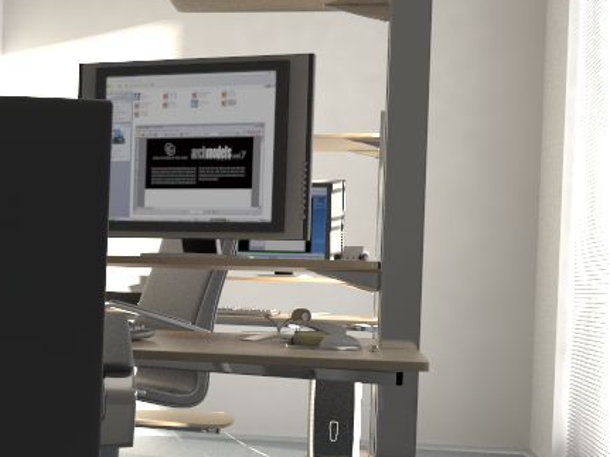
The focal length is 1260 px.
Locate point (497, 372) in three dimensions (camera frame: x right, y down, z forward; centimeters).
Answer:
(103, 78, 690)

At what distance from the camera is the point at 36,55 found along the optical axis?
7.13 metres

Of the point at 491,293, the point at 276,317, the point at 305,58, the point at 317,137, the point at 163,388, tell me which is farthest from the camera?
the point at 491,293

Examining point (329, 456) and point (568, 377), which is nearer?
point (329, 456)

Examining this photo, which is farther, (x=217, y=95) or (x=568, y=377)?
(x=568, y=377)

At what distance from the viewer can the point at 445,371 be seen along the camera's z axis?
22.7 feet

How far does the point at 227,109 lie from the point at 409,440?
0.78m

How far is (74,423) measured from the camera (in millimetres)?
1514

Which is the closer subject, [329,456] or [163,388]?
[163,388]

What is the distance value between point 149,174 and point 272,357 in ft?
2.79

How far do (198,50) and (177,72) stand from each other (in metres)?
4.52

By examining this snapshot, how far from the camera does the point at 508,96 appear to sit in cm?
698

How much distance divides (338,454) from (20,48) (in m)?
3.47

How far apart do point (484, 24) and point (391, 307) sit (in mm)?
4928

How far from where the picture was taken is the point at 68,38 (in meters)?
7.12

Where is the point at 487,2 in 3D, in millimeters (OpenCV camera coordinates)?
(961, -1204, 7013)

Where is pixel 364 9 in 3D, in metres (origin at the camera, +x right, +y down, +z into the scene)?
(0.12, -0.47, 2.81)

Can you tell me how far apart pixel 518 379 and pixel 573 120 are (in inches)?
59.5

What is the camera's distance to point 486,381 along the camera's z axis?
6.90 metres

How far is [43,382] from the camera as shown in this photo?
1.50 meters

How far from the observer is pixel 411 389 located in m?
2.29

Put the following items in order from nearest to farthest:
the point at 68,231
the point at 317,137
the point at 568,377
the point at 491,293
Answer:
the point at 68,231, the point at 317,137, the point at 568,377, the point at 491,293

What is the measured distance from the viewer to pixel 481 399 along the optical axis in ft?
22.6
